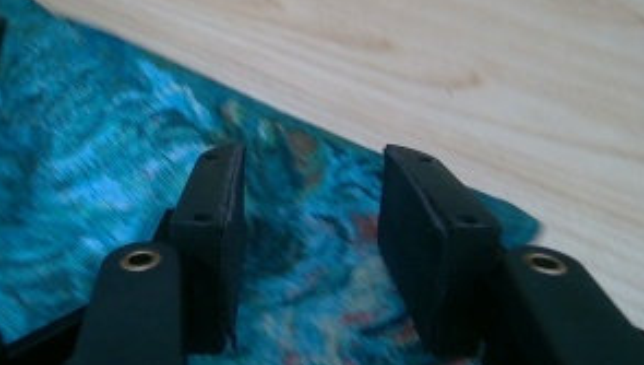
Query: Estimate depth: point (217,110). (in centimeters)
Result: Around 12cm.
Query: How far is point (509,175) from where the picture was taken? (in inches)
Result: It's roughly 6in from the lens.
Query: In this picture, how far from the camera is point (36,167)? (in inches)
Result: 4in.
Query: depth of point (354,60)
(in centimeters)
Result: I'd estimate 17cm.
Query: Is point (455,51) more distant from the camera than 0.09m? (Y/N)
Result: Y.
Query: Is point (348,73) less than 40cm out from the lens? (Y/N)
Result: Y.
